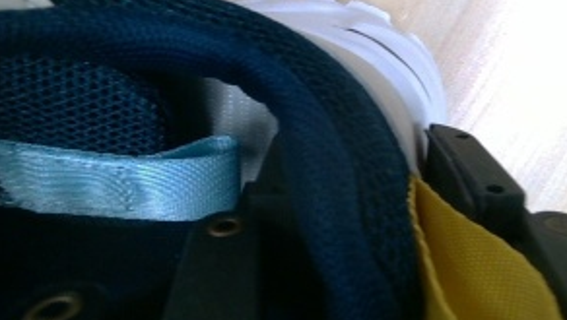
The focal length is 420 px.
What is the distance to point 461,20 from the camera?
0.14 m

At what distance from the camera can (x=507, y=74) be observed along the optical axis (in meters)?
0.14

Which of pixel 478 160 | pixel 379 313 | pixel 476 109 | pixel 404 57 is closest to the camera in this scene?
pixel 379 313

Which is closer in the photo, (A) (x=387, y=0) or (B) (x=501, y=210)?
(B) (x=501, y=210)

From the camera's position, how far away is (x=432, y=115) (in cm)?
12.7

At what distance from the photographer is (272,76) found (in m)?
0.07

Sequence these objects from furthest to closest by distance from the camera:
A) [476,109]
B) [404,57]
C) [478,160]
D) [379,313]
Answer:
[476,109], [404,57], [478,160], [379,313]

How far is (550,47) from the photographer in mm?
141

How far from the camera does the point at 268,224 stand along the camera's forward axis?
0.257ft

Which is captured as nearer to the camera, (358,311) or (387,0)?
(358,311)

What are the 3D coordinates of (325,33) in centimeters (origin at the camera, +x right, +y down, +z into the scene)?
(1.1, -3.3, 10.7)

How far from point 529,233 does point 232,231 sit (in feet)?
0.17

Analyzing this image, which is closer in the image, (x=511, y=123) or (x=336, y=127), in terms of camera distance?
(x=336, y=127)

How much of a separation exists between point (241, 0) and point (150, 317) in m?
0.10

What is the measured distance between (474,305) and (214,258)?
40 mm

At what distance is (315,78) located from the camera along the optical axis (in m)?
0.07

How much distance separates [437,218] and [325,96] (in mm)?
29

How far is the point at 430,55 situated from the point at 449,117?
0.03 meters

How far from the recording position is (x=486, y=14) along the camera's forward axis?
13.7 cm

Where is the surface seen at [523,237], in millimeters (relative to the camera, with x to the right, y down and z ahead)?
(41, 14, 70)

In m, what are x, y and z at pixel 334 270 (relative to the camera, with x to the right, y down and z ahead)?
(0.008, 0.017, 0.066)

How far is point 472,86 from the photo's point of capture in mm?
146
